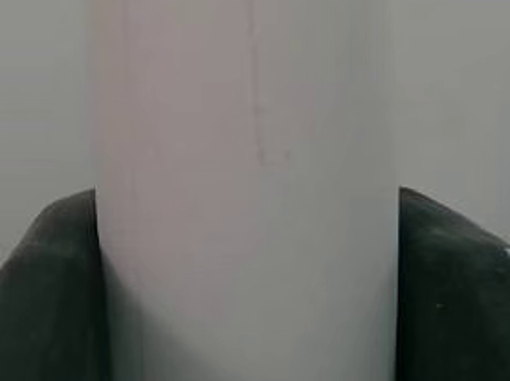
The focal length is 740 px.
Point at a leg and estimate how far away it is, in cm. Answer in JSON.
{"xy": [248, 191], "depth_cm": 6.8}
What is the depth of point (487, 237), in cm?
7.3
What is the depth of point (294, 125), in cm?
6.8
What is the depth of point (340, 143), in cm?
6.9
